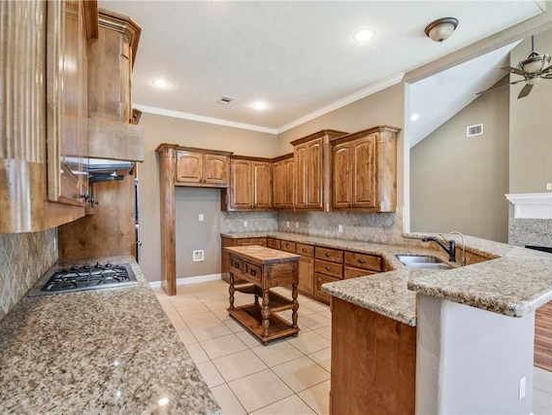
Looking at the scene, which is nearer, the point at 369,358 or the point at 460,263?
the point at 369,358

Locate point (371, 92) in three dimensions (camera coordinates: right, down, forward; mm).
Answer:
(1352, -1622, 4008)

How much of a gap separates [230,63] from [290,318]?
3.16 m

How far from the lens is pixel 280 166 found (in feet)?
17.8

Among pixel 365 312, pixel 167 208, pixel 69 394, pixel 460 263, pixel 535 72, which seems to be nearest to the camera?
pixel 69 394

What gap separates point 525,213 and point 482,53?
3.72 m

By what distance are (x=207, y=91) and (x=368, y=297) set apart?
3.79m

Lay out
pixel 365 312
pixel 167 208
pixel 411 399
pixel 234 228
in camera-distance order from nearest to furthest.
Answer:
pixel 411 399, pixel 365 312, pixel 167 208, pixel 234 228

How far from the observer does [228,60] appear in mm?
3292

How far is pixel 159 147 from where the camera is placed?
4.74 m

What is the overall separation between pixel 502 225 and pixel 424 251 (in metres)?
4.29

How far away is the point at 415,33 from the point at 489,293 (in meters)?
2.82

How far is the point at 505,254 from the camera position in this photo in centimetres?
172

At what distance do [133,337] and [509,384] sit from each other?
186cm

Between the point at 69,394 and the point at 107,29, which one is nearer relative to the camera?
the point at 69,394

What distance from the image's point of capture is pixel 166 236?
4.55 metres

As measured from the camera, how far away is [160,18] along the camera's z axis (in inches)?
101

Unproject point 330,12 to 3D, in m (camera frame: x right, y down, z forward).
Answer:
(0.47, -1.67, 2.44)

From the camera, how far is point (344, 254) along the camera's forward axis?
3693 mm

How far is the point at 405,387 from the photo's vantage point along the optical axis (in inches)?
47.8

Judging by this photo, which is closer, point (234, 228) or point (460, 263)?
point (460, 263)

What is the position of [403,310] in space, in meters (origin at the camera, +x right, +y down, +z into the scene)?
(0.54, 0.44, 1.20)

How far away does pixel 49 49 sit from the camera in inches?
20.1
